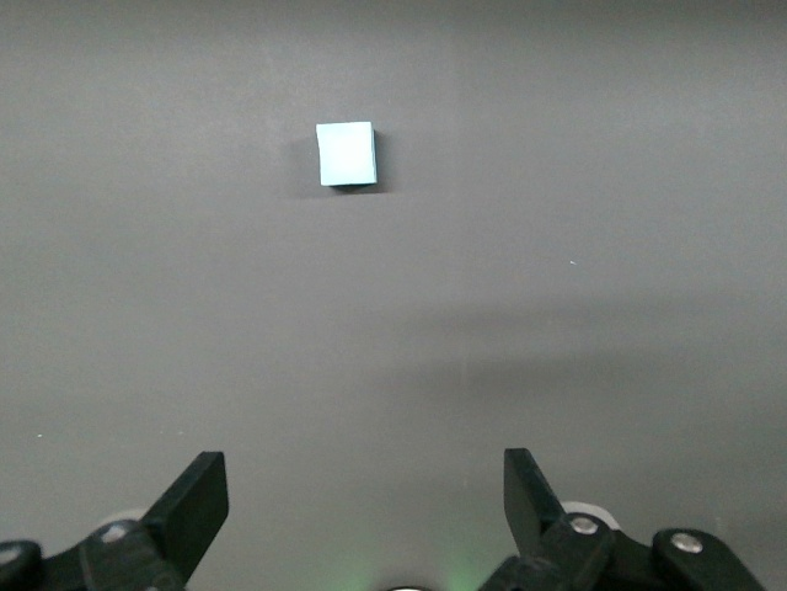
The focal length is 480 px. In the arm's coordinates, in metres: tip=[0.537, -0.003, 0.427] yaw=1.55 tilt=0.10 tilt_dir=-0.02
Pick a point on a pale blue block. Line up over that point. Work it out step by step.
Pale blue block: at (346, 144)
Where the gripper would land: (388, 284)
Gap right in the image ≈ -0.040 m
Gap up in the image ≈ 0.158 m
Image right, in the arm's axes = (cos(yaw), sin(yaw)) = (cos(1.55), sin(1.55)) = (0.021, 1.000)
Image up, in the arm's axes = (-sin(yaw), cos(yaw)) = (-1.000, 0.021)
Move = gap right × image right + gap up × image up = -0.040 × (0.021, 1.000) + 0.158 × (-1.000, 0.021) = (-0.159, -0.037) m
New position = tip + move = (0.537, -0.003) + (-0.159, -0.037) = (0.378, -0.040) m
Length of the move = √((-0.159)² + (-0.037)²) = 0.163 m
Lined up already (within 0.02 m)? 0.163 ≥ 0.02, so no
